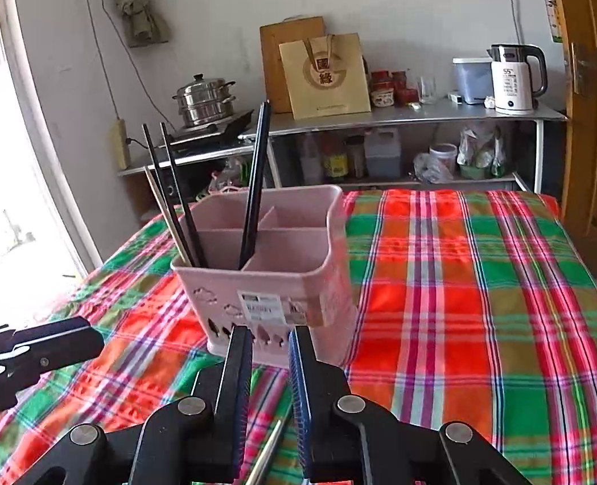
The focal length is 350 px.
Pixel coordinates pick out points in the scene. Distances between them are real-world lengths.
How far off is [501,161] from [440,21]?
0.66 m

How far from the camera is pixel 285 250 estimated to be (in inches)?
11.94

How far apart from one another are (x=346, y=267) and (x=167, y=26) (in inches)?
70.58

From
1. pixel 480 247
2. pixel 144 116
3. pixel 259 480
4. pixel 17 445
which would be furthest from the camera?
pixel 144 116

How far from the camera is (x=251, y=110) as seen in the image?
155.1 cm

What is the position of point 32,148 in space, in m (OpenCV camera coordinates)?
(-1.073, -0.397, 1.088)

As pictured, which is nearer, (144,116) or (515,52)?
(515,52)

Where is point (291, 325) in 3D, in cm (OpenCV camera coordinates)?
(-0.6, 7.0, 29.0)

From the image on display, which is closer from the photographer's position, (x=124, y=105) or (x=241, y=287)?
(x=241, y=287)

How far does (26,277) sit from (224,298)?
298.9cm

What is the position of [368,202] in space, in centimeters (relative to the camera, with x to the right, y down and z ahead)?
(11.8, -6.7, 58.0)

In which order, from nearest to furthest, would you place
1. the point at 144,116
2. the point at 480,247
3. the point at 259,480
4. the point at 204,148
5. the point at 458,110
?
the point at 259,480 → the point at 480,247 → the point at 458,110 → the point at 204,148 → the point at 144,116

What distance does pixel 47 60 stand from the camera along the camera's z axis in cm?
101.7

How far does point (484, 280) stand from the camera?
0.36 meters

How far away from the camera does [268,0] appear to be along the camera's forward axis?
1.35 m

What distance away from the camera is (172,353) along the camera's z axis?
0.35 metres

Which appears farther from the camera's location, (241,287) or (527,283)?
(527,283)

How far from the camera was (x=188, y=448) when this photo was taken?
6.4 cm

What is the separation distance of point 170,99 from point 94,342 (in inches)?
72.38

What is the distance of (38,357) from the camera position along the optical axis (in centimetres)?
13.7

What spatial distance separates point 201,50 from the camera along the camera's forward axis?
1.54 m

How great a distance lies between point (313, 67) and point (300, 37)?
29.5cm

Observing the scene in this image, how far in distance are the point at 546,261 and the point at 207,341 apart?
0.42 m
